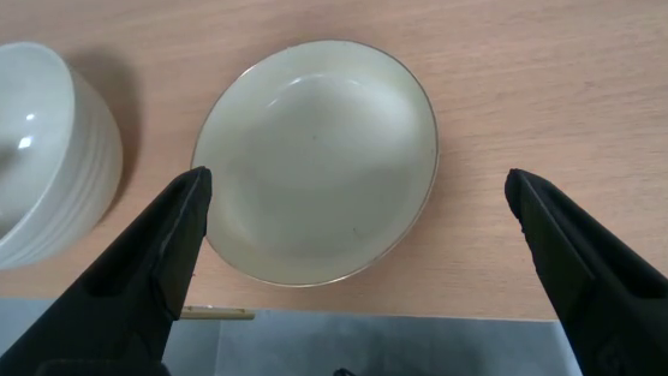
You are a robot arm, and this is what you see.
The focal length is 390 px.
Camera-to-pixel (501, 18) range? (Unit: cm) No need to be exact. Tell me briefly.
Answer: Roughly 23 cm.
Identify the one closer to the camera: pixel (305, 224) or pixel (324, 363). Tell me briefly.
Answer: That would be pixel (305, 224).
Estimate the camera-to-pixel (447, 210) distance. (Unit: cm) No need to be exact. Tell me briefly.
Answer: Pixel (447, 210) sits about 21 cm away.
